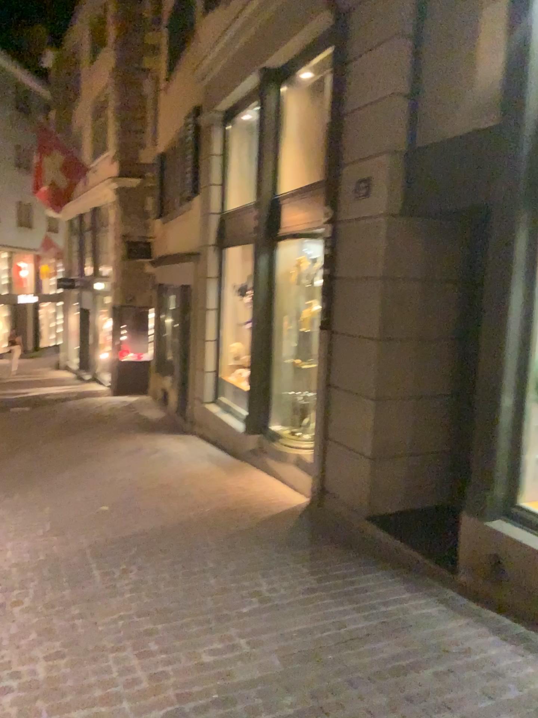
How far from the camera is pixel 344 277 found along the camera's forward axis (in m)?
4.91

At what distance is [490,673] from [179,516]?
283 centimetres

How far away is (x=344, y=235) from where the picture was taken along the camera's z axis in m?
4.84

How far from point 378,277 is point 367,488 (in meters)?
1.69

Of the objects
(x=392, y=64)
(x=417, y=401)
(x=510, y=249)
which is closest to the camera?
(x=510, y=249)

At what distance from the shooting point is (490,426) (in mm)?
3670

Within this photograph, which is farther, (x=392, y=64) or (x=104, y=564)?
(x=392, y=64)

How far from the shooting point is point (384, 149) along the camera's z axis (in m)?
4.52

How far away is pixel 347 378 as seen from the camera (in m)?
4.97

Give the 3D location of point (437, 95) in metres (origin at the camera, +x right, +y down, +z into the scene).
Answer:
(1.20, -1.82, 4.24)

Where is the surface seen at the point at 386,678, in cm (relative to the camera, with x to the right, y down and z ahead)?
(54, 149, 271)

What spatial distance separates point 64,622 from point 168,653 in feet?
2.18

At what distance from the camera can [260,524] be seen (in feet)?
15.7

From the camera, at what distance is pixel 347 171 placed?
473 cm

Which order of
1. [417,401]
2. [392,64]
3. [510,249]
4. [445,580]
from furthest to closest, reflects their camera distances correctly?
1. [417,401]
2. [392,64]
3. [445,580]
4. [510,249]

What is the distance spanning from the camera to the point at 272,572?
3.88 meters

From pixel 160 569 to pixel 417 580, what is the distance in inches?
65.4

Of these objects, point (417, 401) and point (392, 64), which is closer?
point (392, 64)

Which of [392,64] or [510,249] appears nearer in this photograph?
[510,249]

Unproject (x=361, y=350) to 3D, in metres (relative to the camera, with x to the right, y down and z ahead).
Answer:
(0.75, 0.00, 4.79)

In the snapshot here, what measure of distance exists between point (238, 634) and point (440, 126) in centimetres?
354

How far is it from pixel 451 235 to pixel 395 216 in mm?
452

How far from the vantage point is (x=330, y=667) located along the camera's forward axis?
9.18 ft
